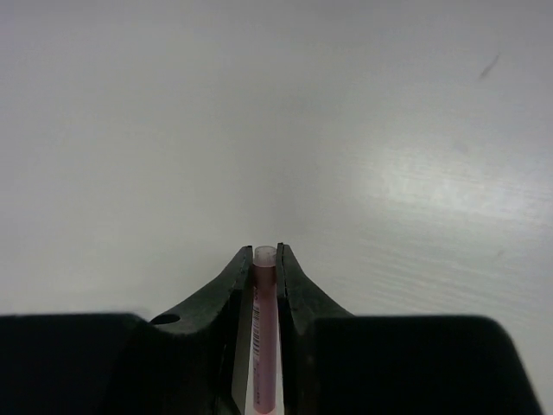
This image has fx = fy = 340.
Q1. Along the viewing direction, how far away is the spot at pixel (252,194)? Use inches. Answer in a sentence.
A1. The spot at pixel (252,194) sits 9.1 in from the camera.

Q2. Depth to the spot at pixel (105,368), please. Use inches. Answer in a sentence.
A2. The camera's distance to the spot at pixel (105,368) comes out to 1.2 in.

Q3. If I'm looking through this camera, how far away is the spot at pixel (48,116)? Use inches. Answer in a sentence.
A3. The spot at pixel (48,116) sits 10.5 in from the camera.

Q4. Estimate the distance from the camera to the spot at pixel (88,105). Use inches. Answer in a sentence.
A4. In camera coordinates, the spot at pixel (88,105) has a depth of 10.2 in.

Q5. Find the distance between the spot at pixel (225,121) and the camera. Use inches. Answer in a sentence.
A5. The spot at pixel (225,121) is at a depth of 9.4 in.

